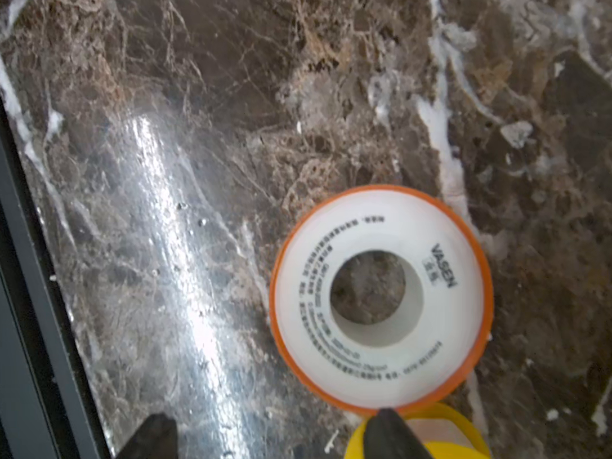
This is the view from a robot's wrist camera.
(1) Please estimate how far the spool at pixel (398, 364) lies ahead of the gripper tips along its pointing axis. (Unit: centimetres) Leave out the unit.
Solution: 3.0
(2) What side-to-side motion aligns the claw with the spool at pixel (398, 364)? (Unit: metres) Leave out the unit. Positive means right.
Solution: 0.042
